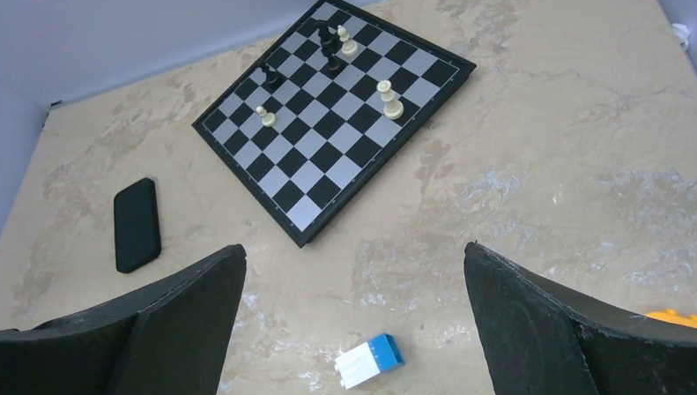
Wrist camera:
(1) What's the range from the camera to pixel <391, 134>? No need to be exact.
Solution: The distance between the lens and pixel <391, 134> is 48 cm.
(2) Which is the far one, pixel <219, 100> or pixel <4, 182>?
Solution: Between pixel <219, 100> and pixel <4, 182>, the more distant from the lens is pixel <4, 182>.
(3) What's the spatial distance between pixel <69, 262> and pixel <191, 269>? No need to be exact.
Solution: Going straight from pixel <69, 262> to pixel <191, 269> covers 66 cm.
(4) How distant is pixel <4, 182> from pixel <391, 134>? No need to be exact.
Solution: The distance from pixel <391, 134> to pixel <4, 182> is 83 cm.
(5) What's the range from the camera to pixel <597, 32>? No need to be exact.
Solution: The depth of pixel <597, 32> is 46 cm.
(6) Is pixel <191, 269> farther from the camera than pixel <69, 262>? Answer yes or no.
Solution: no
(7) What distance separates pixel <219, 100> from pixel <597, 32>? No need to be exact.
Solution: The distance from pixel <219, 100> to pixel <597, 32> is 54 cm.
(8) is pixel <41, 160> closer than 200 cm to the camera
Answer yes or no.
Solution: yes
